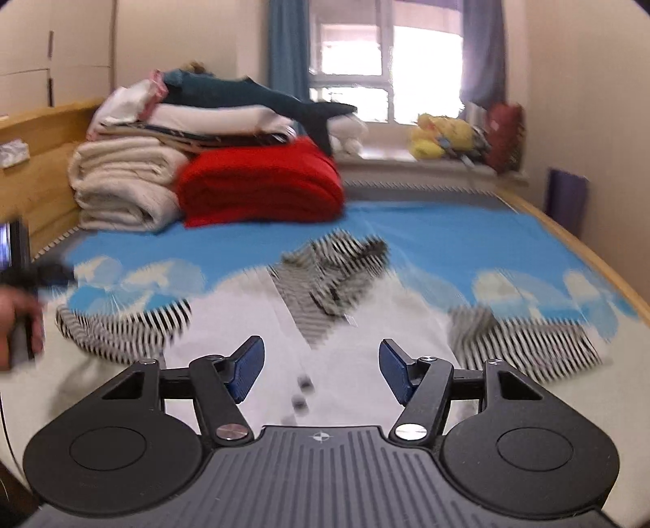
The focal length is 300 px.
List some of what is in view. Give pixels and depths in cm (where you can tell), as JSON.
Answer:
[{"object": "plush shark", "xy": [260, 98], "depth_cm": 94.5}, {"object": "wooden headboard", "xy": [33, 163]}, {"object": "bed sheet", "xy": [447, 232], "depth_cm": 82.1}, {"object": "red blanket", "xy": [260, 187], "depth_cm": 83.5}]

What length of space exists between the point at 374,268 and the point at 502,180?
105.3 centimetres

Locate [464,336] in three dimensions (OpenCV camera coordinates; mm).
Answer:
(228, 103, 448)

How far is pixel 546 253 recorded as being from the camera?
0.70 metres

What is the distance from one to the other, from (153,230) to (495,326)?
95.0 centimetres

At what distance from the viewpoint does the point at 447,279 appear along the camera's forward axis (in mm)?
621

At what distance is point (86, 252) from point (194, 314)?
60.9cm

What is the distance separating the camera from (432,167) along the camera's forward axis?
1.26m

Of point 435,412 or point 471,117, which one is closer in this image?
point 435,412

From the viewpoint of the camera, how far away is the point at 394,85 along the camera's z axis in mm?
1826

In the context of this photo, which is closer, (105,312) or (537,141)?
(105,312)

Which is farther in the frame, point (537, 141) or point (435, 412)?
point (537, 141)

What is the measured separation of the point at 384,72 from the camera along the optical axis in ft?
5.89

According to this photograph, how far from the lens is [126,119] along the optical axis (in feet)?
2.85

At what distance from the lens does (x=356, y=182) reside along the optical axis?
46.36 inches

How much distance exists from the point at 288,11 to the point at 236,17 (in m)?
0.60

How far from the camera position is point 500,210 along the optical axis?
0.95m

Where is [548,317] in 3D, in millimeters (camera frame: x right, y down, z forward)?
(464, 94, 497)
